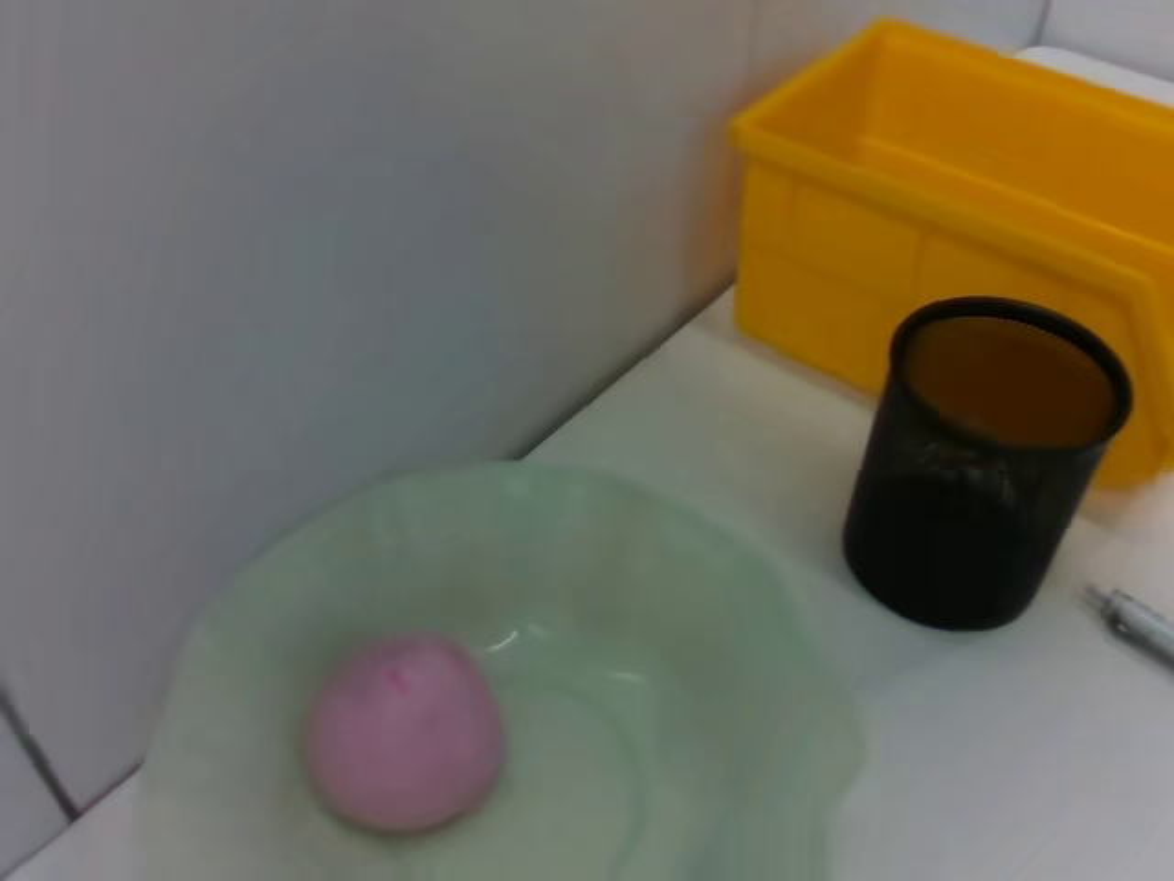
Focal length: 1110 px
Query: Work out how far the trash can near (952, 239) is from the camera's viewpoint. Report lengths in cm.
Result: 45.5 cm.
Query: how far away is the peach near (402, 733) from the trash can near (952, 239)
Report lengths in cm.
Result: Straight line: 28.9 cm.
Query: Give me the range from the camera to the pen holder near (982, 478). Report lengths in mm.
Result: Maybe 386 mm.
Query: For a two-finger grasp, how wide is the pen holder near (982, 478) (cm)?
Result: Roughly 7.7 cm.
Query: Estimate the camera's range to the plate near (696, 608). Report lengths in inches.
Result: Somewhere near 15.8 in.
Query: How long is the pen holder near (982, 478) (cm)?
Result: Around 12.8 cm long.
